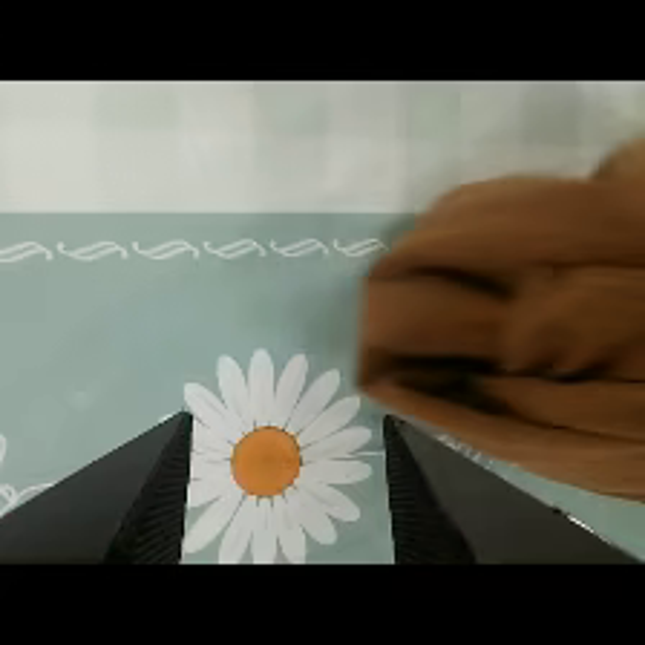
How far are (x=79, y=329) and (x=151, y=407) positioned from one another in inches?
2.04

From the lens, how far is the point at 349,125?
0.370 meters

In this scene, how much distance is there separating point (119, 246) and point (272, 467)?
0.454 feet

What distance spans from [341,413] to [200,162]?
0.495 feet

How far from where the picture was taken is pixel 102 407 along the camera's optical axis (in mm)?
340

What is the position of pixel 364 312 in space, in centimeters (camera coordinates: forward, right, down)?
(37.0, 3.4, -1.1)

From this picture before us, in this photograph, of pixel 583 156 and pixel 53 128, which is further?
pixel 583 156

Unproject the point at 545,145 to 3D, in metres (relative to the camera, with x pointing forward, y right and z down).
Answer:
(0.405, 0.143, -0.110)

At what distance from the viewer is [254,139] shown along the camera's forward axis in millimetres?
355

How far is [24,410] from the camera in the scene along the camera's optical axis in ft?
1.080

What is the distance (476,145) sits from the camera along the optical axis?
0.392 meters

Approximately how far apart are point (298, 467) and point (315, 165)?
6.34 inches

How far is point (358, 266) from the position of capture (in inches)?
14.75

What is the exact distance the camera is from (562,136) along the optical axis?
1.337 ft

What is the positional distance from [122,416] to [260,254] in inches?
4.22

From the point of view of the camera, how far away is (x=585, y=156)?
0.413 metres

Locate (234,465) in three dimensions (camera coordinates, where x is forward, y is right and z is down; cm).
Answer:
(36.0, -3.4, 6.8)

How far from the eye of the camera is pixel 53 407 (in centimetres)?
33.3

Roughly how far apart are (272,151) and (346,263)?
71 millimetres

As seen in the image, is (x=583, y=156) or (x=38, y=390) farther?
(x=583, y=156)
